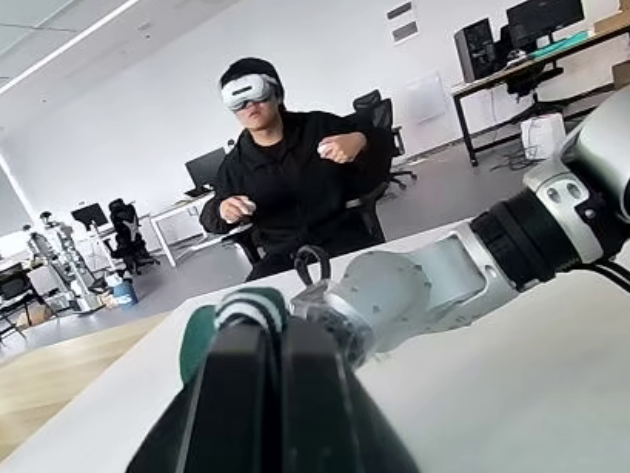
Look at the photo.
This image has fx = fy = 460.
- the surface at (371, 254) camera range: 305 millimetres
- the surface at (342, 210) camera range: 1338 millimetres
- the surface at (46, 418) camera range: 600 millimetres
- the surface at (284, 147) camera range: 1306 millimetres
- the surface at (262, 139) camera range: 1298 millimetres
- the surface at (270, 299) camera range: 100 millimetres
